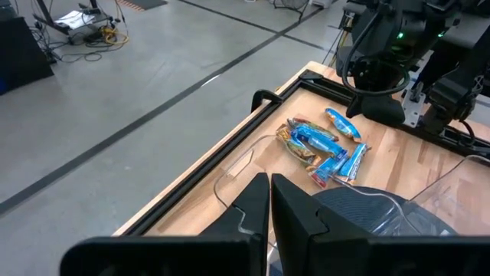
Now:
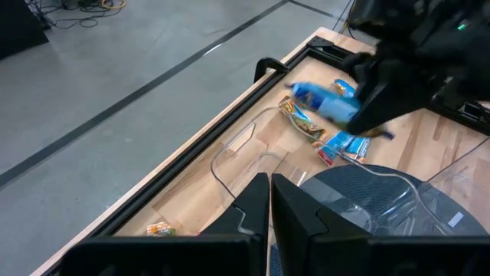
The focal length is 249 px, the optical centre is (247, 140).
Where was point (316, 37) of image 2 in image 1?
[307, 70]
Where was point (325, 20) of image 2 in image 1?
[316, 52]
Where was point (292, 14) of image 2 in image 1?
[285, 47]
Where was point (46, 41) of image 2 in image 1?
[51, 74]
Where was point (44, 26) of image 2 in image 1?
[50, 60]
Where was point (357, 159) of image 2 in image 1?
[348, 181]
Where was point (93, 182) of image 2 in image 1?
[90, 211]
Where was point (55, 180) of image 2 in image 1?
[52, 210]
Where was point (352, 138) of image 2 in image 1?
[343, 162]
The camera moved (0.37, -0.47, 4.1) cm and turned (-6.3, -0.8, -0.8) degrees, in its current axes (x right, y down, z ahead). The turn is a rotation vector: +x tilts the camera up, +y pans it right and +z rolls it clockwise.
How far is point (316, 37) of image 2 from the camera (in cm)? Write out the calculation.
In image 1: (307, 70)
Lens distortion: small
Without the rotation = (307, 70) rotated by (6.3, 0.8, 0.8) degrees = (314, 40)
Disparity in y = 40 - 37 = 3 px, too small to triangulate
Depth ≈ 73.0 cm
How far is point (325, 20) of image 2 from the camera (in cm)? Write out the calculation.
In image 1: (316, 52)
Lens distortion: small
Without the rotation = (316, 52) rotated by (6.3, 0.8, 0.8) degrees = (325, 20)
Disparity in x = 325 - 325 = 0 px, too small to triangulate
Depth ≈ 262.4 cm
